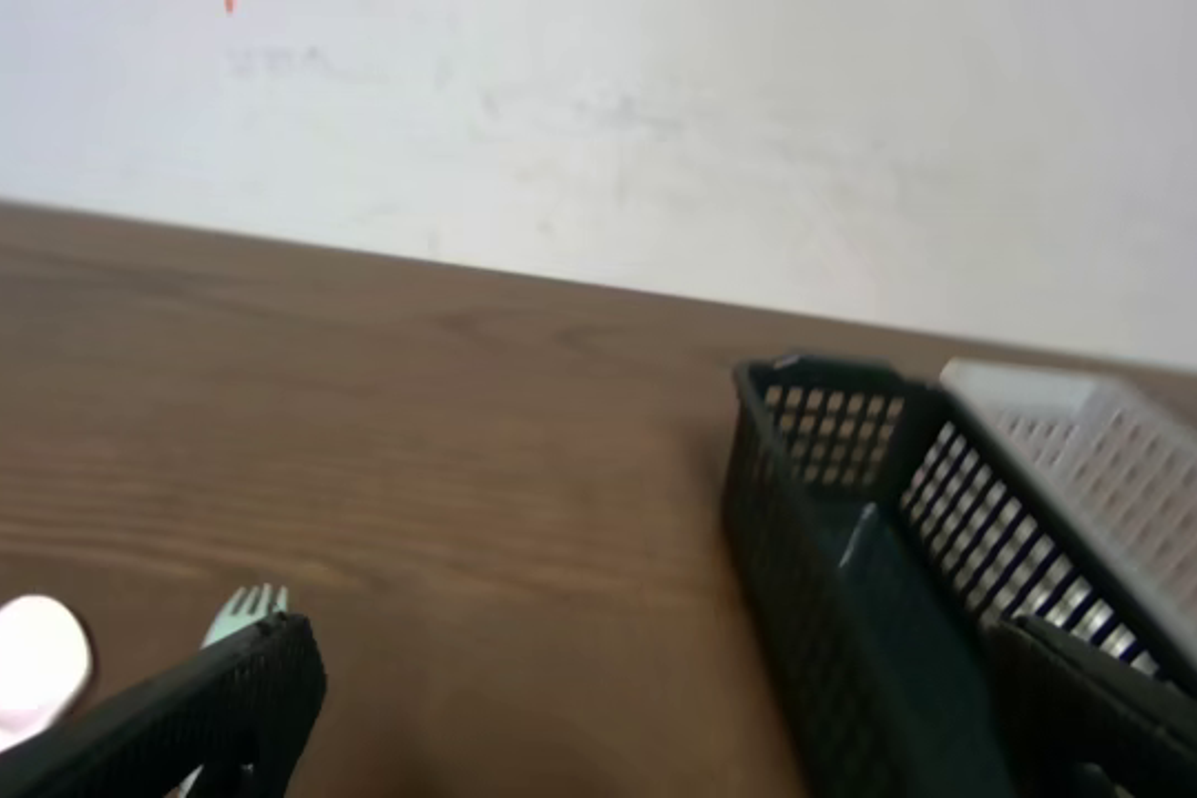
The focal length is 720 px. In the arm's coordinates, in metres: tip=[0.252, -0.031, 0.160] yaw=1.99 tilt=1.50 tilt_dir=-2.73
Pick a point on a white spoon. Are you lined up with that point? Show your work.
White spoon: at (27, 663)
Where the gripper would land, going straight down: below the picture
Offset right in the picture ~ -0.180 m
Offset up in the picture ~ 0.097 m
Picture right, in the arm's axes = (cos(yaw), sin(yaw)) = (cos(1.99), sin(1.99)) = (-0.407, 0.913)
Picture up, in the arm's axes = (-sin(yaw), cos(yaw)) = (-0.913, -0.407)
Move = offset right * picture right + offset up * picture up = -0.180 * (-0.407, 0.913) + 0.097 * (-0.913, -0.407) = (-0.015, -0.204) m
New position = tip + move = (0.252, -0.031) + (-0.015, -0.204) = (0.237, -0.235) m
Length of the move = sqrt((-0.015)**2 + (-0.204)**2) = 0.205 m
Lined up (within 0.02 m)? 0.205 >= 0.02, so no
